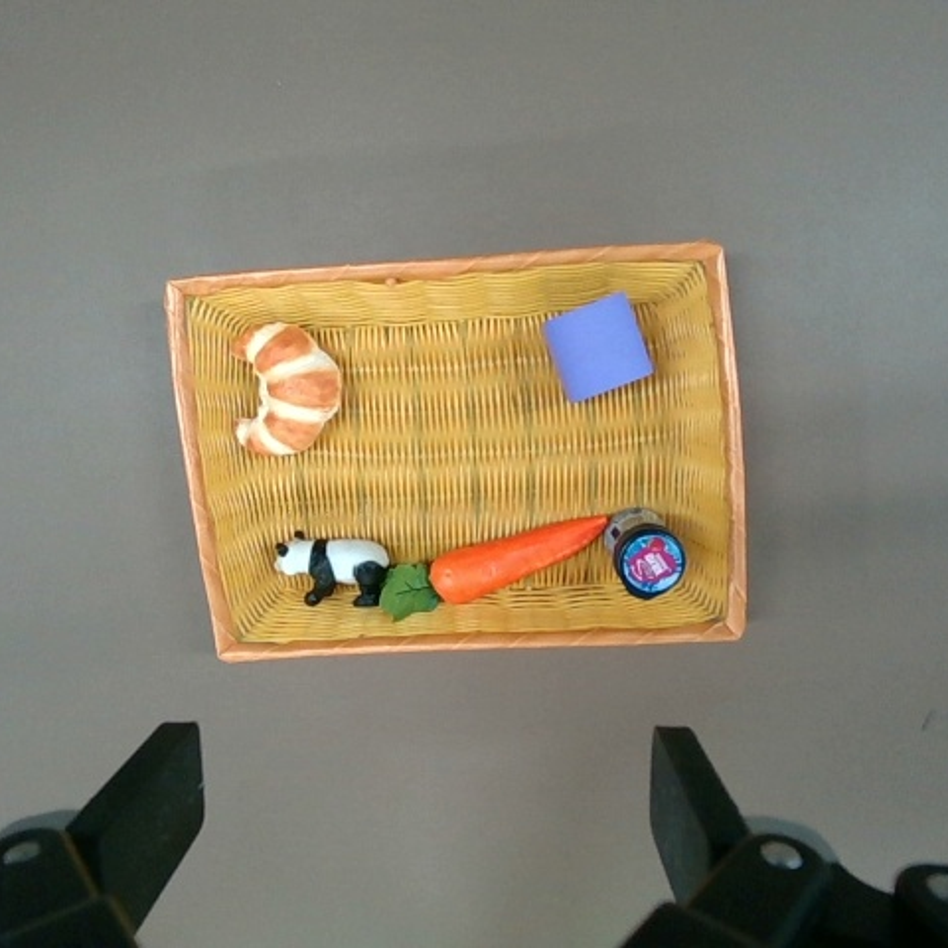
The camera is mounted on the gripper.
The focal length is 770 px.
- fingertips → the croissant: 17.3 inches
